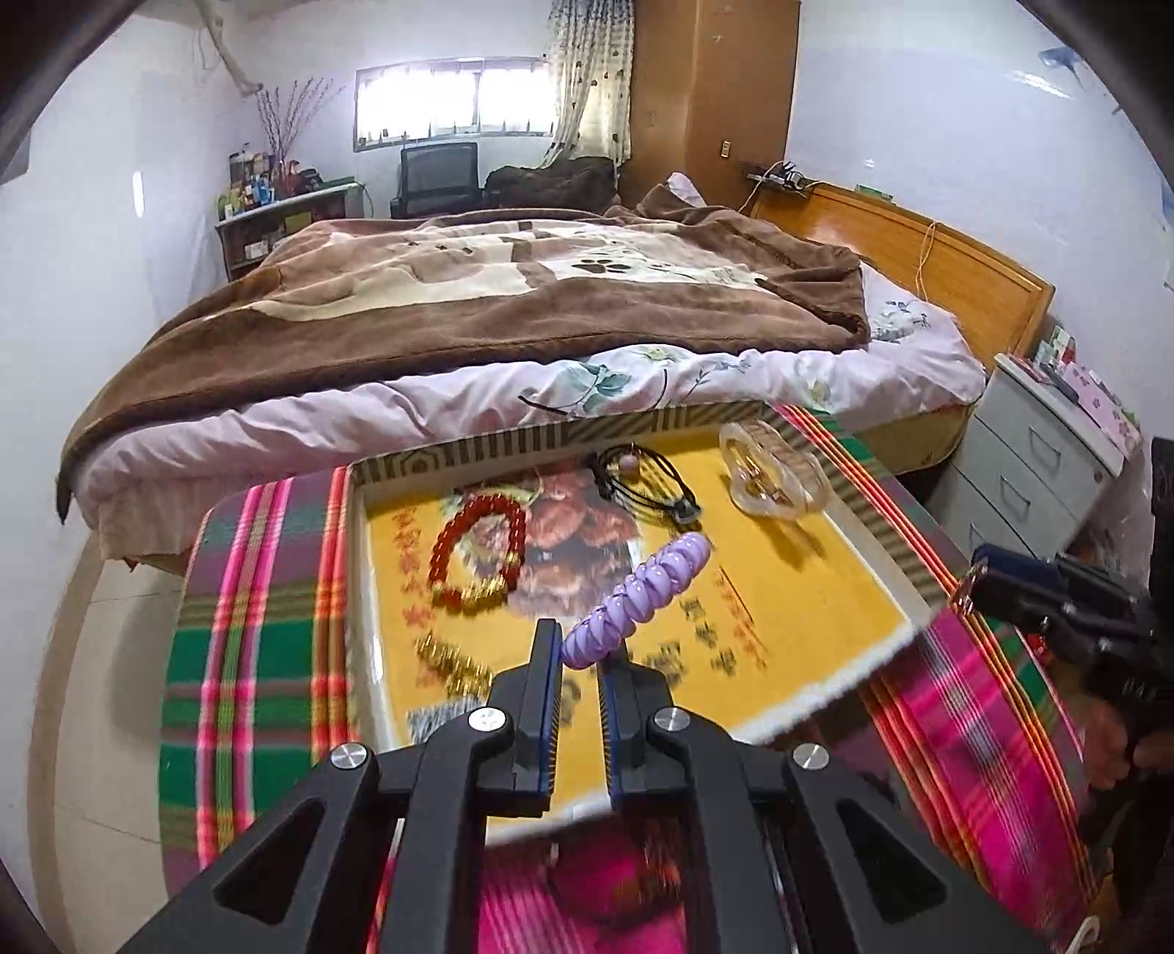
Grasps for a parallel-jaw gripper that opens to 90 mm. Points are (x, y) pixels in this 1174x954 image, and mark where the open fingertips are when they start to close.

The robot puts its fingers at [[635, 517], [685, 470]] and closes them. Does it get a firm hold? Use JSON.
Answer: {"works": true}

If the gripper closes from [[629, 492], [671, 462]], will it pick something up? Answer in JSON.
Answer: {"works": true}

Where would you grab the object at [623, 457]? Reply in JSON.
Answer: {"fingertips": [[579, 465], [695, 484]]}

